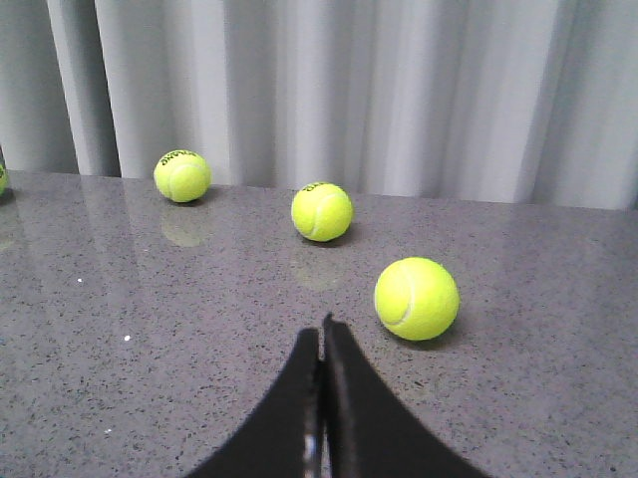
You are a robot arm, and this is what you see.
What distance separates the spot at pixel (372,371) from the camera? 9.1 cm
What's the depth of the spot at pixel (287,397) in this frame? 8.2 cm
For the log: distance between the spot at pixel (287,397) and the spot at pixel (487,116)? 64.6 cm
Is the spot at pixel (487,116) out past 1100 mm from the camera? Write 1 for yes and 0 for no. 0
